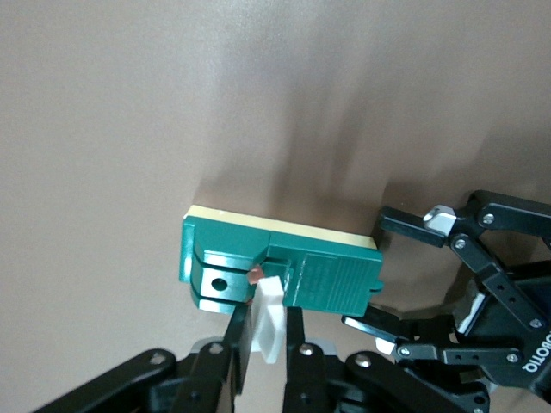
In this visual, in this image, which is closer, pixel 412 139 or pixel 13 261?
pixel 412 139

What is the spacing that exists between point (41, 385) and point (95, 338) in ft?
0.27

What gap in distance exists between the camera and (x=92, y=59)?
18.0cm

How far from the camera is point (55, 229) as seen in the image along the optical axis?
22.2cm

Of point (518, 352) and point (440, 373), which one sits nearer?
point (518, 352)

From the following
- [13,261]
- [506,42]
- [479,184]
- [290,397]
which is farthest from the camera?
[13,261]

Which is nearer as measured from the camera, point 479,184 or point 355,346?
point 479,184

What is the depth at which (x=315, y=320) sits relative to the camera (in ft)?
0.79

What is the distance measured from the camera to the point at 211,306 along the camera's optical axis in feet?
0.61

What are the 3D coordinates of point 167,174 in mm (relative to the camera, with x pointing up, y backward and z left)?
(21, -203, 67)

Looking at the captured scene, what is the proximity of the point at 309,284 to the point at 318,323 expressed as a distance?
0.06 metres

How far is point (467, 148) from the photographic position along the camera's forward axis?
19.0 centimetres

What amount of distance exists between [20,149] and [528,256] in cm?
32.7

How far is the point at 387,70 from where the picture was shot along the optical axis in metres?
0.18

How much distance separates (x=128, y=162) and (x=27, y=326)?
0.17 metres

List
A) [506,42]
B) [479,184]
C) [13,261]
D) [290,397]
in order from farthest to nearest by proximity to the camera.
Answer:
[13,261], [479,184], [506,42], [290,397]

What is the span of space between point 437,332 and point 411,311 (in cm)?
2.8

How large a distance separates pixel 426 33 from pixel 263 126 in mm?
97

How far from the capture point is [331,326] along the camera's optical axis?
24.4 centimetres

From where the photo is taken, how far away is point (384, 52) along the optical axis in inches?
6.79

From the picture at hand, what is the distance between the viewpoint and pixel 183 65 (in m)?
0.18

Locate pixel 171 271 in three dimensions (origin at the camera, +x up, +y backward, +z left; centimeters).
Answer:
(-4.4, -23.1, 7.4)

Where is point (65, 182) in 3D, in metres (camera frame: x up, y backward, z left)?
(0.016, -0.208, 0.134)
